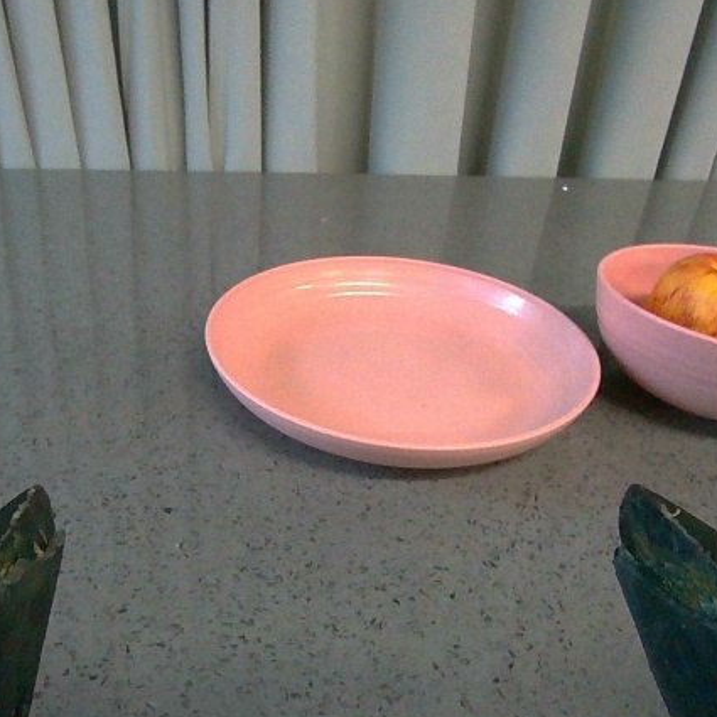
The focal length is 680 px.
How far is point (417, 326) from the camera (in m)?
0.393
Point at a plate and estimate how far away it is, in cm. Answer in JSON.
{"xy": [400, 353], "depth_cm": 36.7}
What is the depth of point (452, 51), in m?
0.648
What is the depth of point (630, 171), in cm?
70.6
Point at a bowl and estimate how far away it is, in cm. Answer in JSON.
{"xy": [695, 370], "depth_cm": 29.0}
